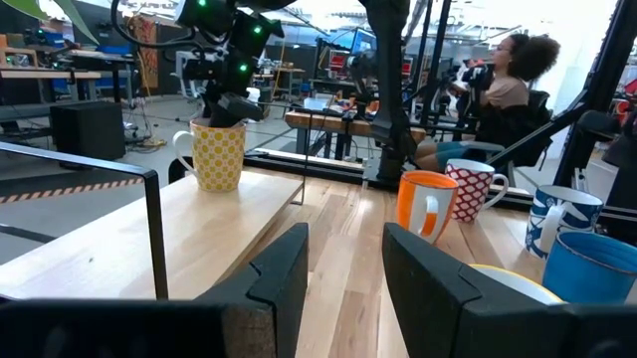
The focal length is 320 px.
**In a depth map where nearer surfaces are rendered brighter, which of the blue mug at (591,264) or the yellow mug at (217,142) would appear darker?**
the yellow mug

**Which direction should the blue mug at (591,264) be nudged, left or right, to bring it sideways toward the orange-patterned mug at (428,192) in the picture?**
left

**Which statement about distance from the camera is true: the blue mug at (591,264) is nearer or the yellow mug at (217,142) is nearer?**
the blue mug is nearer

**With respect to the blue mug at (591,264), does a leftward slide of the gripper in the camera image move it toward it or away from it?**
away from it

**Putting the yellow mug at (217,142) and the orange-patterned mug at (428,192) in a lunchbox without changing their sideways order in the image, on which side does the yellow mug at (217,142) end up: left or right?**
left

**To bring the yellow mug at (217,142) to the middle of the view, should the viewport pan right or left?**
left

